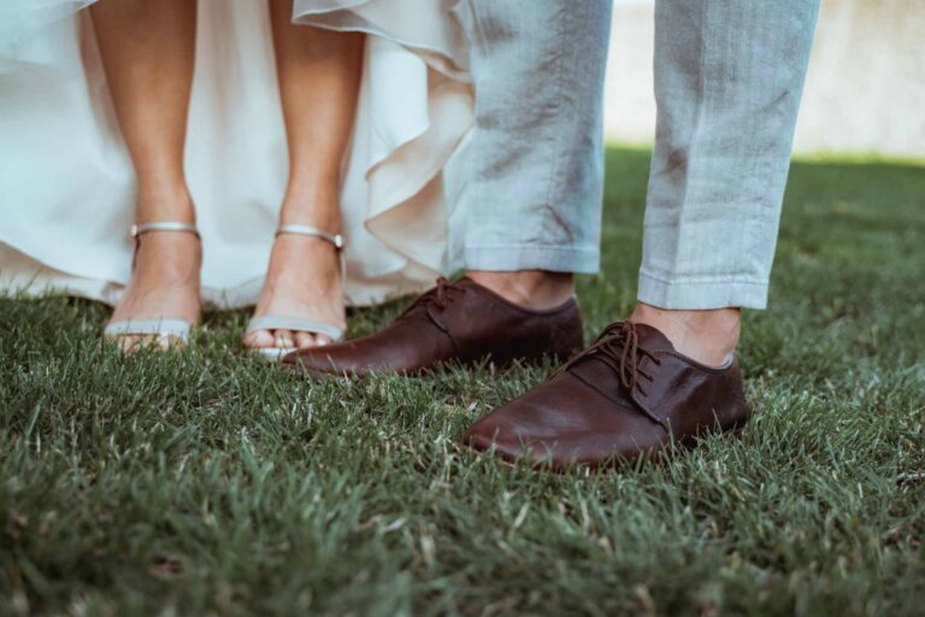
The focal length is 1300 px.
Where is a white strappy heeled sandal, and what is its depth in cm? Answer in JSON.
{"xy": [299, 321], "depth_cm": 119.4}
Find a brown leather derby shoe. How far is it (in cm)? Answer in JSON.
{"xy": [452, 335], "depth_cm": 112.6}
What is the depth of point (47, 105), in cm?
130.3
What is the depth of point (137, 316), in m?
1.194
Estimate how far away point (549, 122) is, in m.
1.142
